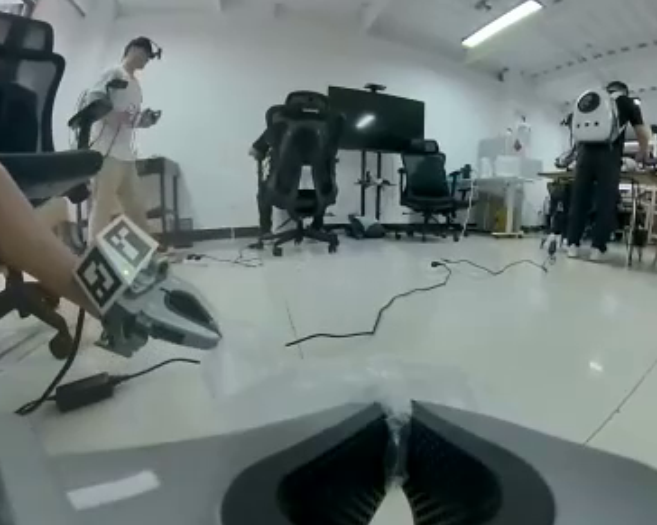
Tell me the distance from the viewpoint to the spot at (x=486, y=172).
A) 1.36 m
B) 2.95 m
B)
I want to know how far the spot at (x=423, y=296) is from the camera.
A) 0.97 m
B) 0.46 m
A)
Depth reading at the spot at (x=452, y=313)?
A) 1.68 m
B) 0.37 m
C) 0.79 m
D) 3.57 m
C)
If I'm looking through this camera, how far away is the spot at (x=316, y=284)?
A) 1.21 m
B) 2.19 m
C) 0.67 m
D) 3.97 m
A)
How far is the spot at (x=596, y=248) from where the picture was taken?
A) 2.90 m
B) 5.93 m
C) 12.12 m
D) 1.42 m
D)
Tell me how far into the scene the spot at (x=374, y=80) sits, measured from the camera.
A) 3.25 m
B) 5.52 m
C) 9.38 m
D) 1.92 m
A)
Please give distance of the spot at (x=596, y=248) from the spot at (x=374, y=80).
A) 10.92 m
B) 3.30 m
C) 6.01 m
B)
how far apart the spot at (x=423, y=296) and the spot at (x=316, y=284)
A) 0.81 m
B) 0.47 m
B)
